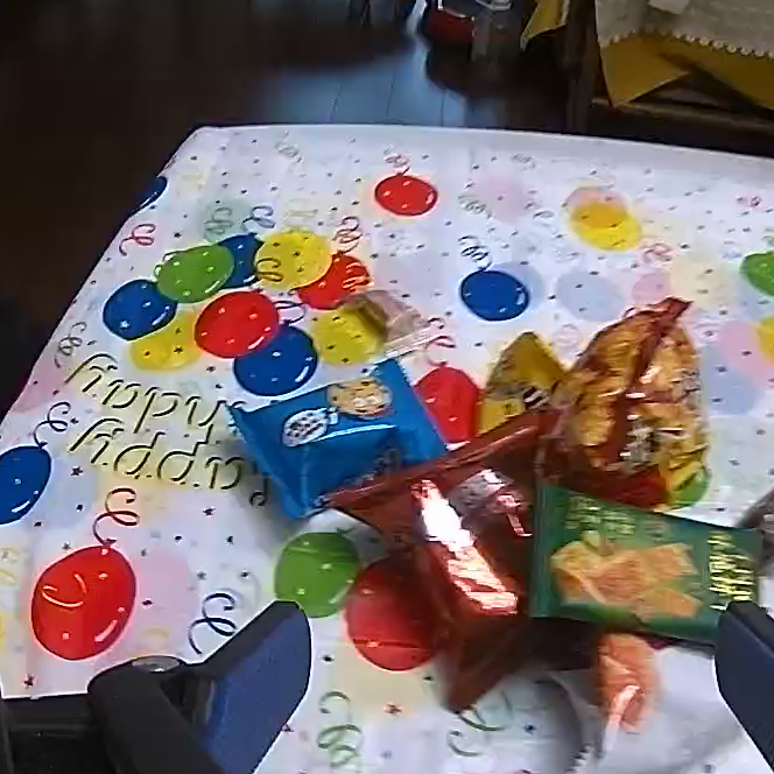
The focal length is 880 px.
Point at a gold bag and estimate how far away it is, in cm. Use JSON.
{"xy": [637, 401], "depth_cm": 33.2}
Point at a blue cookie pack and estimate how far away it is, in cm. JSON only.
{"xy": [335, 436], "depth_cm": 34.8}
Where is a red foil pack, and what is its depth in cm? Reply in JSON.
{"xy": [455, 550], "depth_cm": 31.0}
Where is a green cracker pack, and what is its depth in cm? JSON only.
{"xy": [642, 572], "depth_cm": 29.3}
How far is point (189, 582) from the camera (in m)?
0.331
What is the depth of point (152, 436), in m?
0.381
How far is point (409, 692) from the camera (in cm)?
31.2
